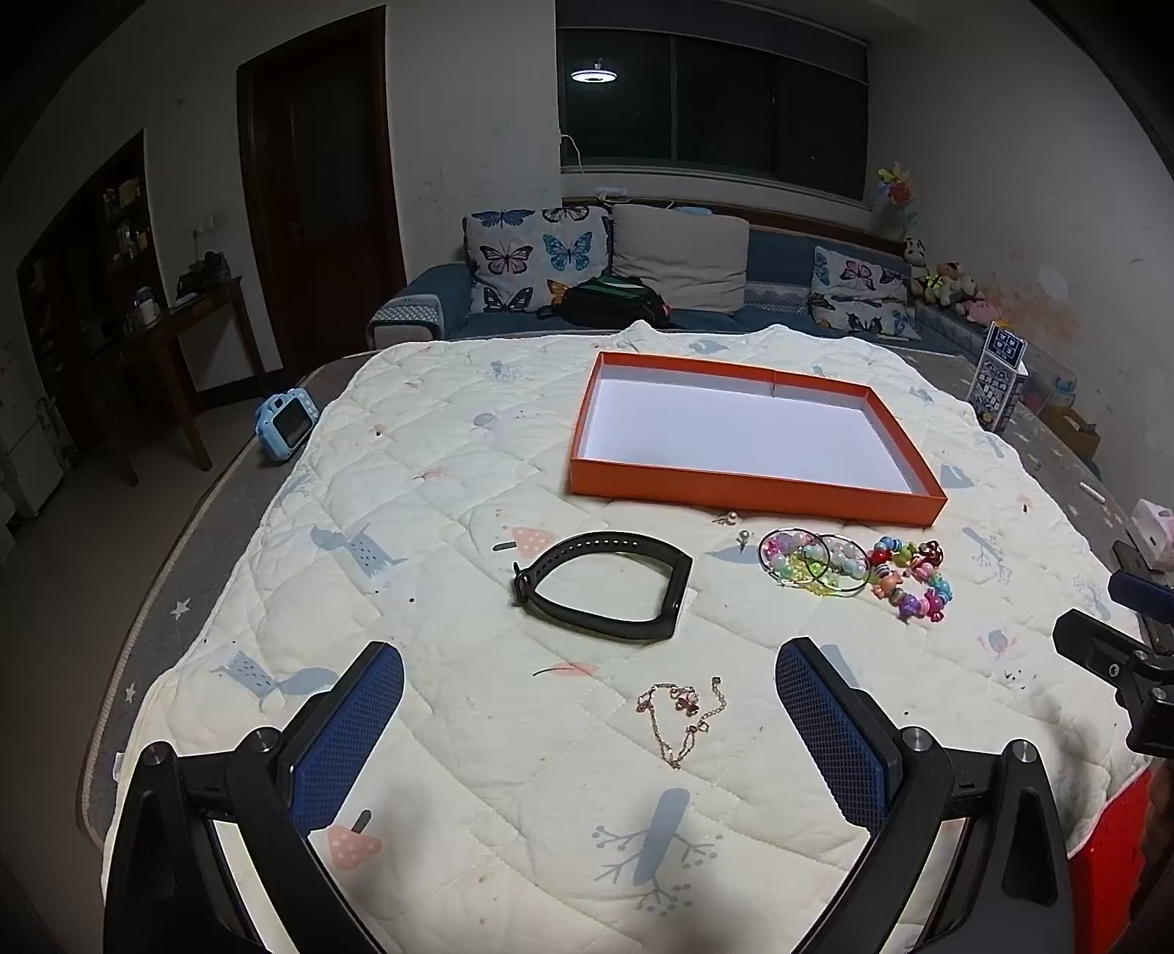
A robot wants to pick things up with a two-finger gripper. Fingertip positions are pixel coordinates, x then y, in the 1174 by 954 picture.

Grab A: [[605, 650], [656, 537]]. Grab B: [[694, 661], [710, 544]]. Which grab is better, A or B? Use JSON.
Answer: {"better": "A", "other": "slips"}

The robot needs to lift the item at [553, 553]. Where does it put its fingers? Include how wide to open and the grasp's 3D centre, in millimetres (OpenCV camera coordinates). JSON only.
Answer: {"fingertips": [[651, 665], [685, 545]], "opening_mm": 87, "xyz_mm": [46, 49, 244]}

